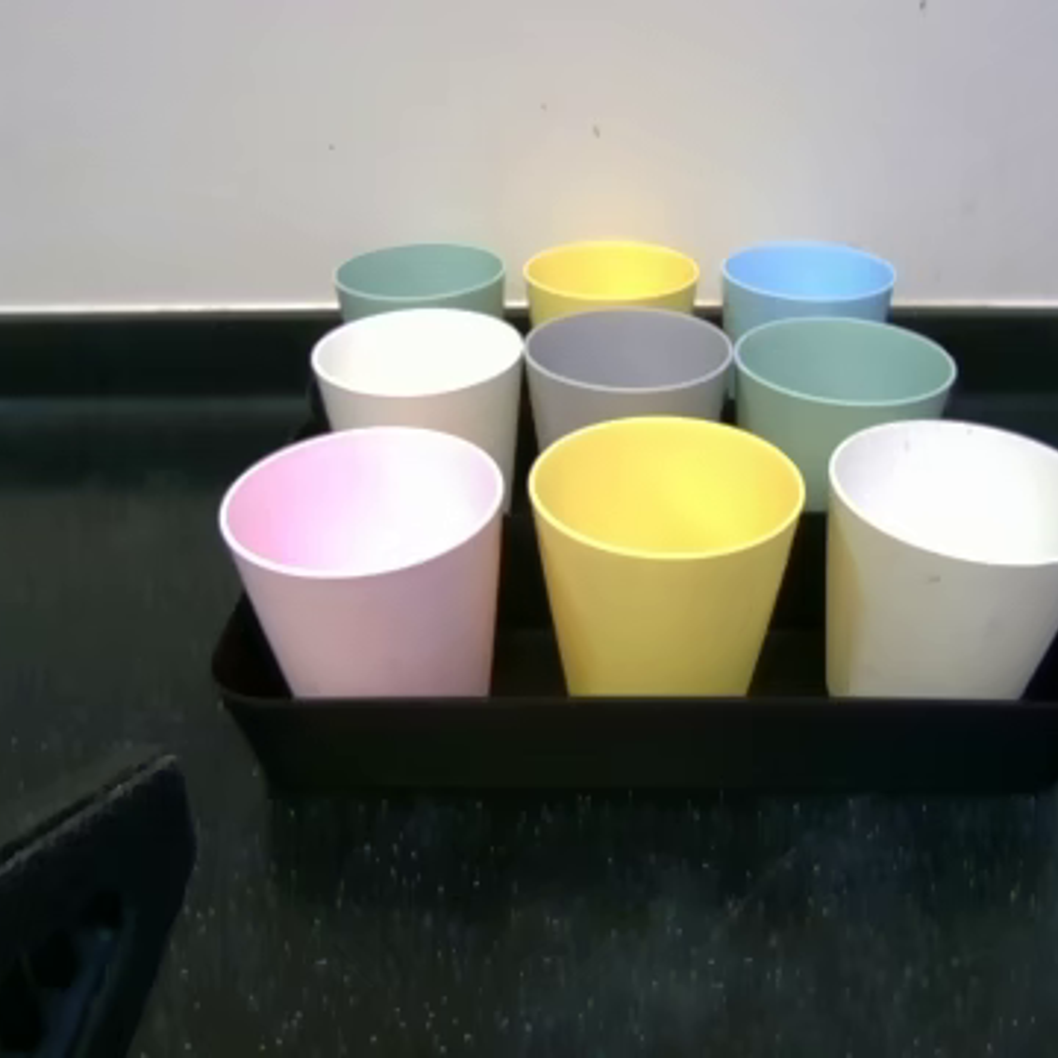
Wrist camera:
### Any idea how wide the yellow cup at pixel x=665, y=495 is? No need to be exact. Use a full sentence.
Measured across, the yellow cup at pixel x=665, y=495 comes to 0.06 m.

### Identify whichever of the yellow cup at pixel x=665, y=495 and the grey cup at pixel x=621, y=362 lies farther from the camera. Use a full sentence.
Out of the yellow cup at pixel x=665, y=495 and the grey cup at pixel x=621, y=362, the one further from the camera is the grey cup.

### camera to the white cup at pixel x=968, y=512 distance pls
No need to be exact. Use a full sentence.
The scene depth at the white cup at pixel x=968, y=512 is 0.29 m.

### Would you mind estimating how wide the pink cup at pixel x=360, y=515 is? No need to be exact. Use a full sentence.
From the image, the width of the pink cup at pixel x=360, y=515 is estimated at 0.07 m.

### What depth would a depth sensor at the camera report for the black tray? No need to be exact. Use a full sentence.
The camera sees the black tray at a depth of 0.27 m.

